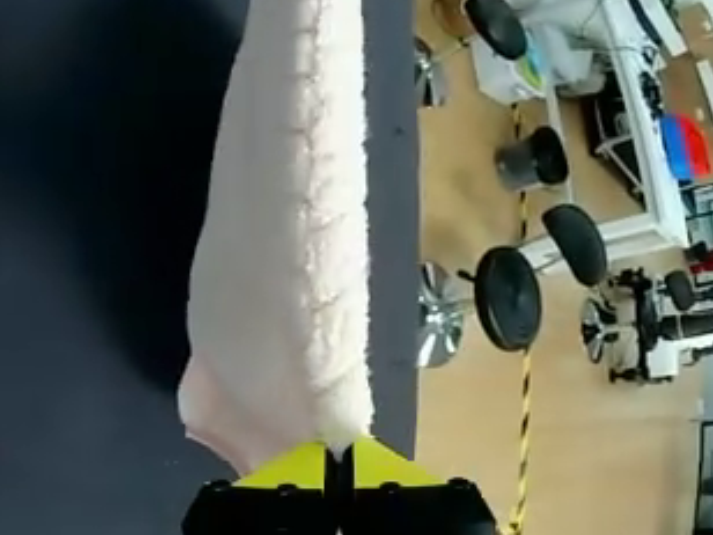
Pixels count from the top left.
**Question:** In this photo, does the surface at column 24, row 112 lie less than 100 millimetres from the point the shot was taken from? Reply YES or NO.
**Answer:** NO.

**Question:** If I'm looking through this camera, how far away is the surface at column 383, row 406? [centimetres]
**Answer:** 49 centimetres.

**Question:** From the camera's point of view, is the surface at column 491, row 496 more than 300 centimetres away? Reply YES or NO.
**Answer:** NO.

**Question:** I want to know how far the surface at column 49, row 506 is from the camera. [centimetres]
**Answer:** 28 centimetres.

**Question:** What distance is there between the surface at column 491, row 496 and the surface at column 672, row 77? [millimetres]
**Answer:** 2359 millimetres.

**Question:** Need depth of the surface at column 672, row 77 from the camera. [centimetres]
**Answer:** 216 centimetres.

